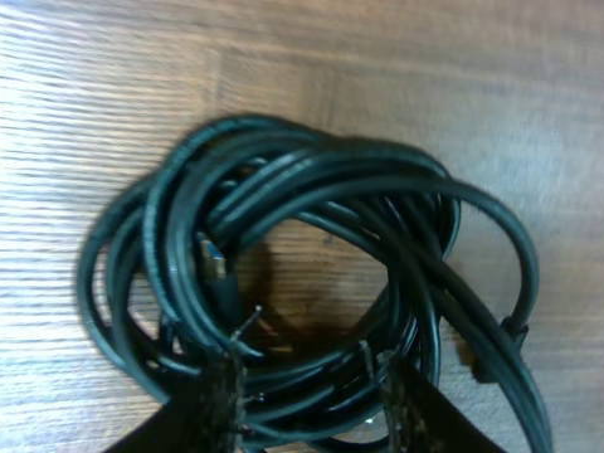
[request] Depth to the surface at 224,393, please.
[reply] 7.6 cm
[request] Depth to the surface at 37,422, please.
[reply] 13.8 cm
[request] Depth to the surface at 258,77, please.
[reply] 12.7 cm
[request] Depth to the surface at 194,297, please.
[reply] 11.4 cm
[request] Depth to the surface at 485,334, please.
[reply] 12.4 cm
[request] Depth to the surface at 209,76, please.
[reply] 12.3 cm
